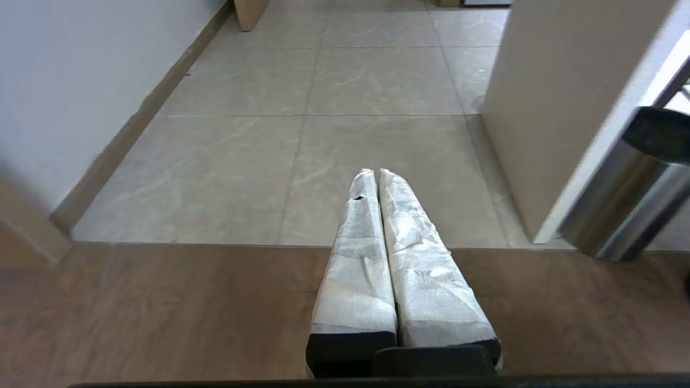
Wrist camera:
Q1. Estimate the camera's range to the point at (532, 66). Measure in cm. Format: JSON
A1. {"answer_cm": 91.0}

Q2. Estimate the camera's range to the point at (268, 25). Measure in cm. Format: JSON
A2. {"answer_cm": 200.8}

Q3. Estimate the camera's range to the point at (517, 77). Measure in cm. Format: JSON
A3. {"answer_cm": 100.0}

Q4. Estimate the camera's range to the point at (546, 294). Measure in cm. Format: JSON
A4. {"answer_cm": 81.9}

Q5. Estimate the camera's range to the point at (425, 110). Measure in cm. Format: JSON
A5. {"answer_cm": 136.2}

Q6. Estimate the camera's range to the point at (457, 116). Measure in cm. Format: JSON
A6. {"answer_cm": 132.7}

